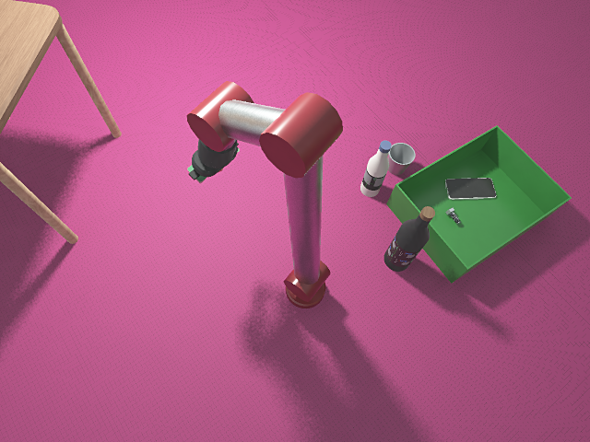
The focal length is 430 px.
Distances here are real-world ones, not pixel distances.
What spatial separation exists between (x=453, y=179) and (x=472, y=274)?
1.030 feet

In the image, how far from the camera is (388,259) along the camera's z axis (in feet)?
3.997

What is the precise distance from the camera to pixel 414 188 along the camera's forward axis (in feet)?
4.447

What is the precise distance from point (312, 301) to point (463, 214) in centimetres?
55.1

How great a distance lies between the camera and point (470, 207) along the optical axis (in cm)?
134.0

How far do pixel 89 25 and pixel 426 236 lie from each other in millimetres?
1458

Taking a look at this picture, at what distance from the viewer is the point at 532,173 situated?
4.274 ft

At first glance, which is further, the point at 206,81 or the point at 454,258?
the point at 206,81

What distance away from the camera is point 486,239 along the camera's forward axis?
1.294 metres

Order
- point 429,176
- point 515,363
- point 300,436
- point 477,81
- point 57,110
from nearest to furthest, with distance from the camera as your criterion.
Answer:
point 300,436 → point 515,363 → point 429,176 → point 57,110 → point 477,81

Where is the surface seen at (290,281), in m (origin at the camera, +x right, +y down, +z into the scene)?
(-0.010, 0.150, 1.076)

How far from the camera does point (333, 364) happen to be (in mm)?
1129

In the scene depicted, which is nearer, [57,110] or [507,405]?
[507,405]

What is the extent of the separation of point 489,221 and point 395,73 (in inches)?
25.07

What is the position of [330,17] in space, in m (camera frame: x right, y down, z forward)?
(0.138, -0.797, 1.695)

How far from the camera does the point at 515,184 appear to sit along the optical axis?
1381mm

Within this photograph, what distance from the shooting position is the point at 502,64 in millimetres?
1611
